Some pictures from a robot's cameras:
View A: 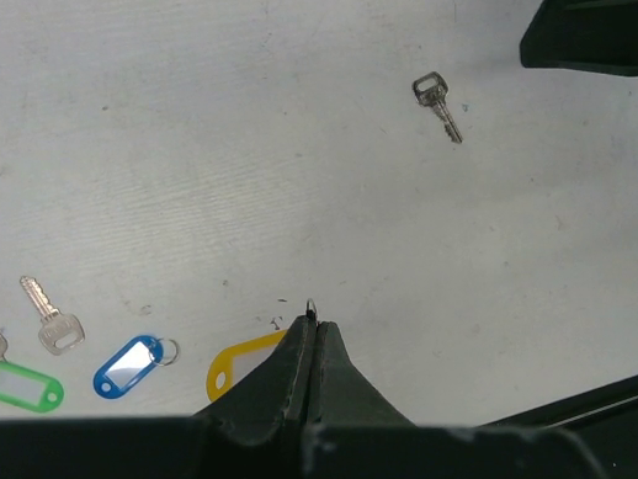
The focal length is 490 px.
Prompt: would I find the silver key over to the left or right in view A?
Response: right

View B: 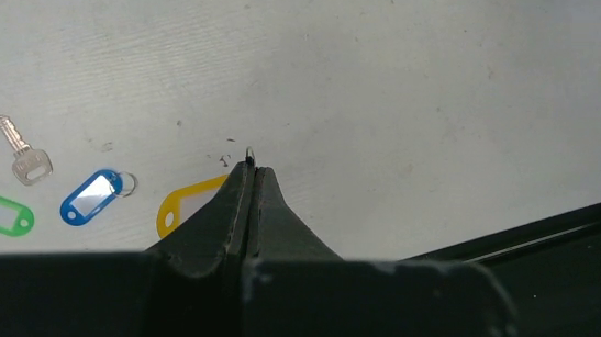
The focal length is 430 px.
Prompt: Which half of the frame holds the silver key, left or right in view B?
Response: left

